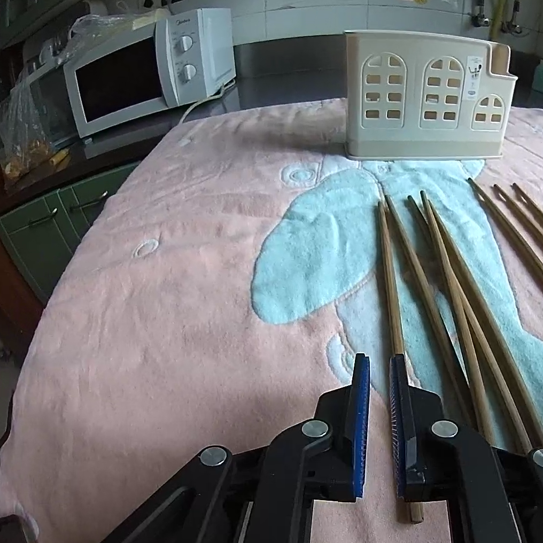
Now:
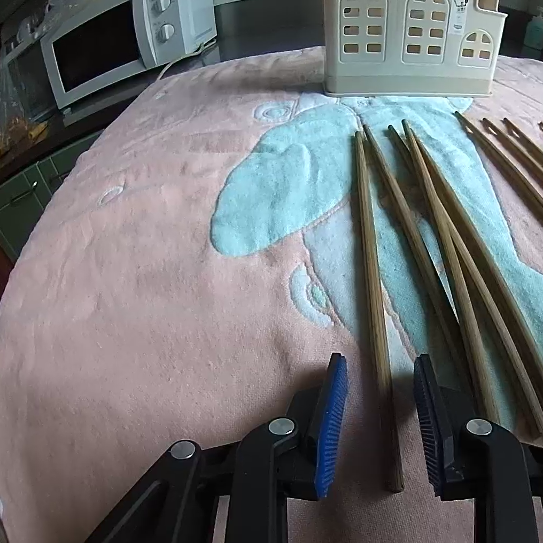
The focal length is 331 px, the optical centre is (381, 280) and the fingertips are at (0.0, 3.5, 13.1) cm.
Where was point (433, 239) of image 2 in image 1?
[448, 311]
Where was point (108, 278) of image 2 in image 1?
[153, 333]
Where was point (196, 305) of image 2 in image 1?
[245, 368]
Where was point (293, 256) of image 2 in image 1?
[329, 326]
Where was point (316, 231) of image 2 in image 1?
[347, 303]
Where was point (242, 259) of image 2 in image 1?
[283, 327]
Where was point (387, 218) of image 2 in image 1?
[409, 292]
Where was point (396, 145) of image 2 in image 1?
[415, 217]
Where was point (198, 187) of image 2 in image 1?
[235, 252]
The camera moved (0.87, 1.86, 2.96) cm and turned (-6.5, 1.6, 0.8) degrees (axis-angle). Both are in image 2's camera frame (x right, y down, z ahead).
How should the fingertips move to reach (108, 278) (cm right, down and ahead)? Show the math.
In image 1: (153, 333)
Lens distortion: too large to triangulate
Depth by eye ~ 14.5 cm
Right of the camera ~ -16.1 cm
Down from the camera ~ -0.1 cm
Offset = (right, down, depth) - fingertips = (-16.1, -0.1, 14.5) - (0.0, 3.5, 13.1) = (-16.1, -3.6, 1.4) cm
Is that point where the fingertips would close? no
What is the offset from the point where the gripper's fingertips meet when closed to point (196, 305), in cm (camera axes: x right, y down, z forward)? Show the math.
In image 1: (245, 368)
Lens distortion: too large to triangulate
Depth by eye ~ 14.1 cm
Right of the camera ~ -8.9 cm
Down from the camera ~ 1.2 cm
Offset = (right, down, depth) - fingertips = (-8.9, 1.2, 14.1) - (0.0, 3.5, 13.1) = (-8.9, -2.3, 1.0) cm
Is that point where the fingertips would close? no
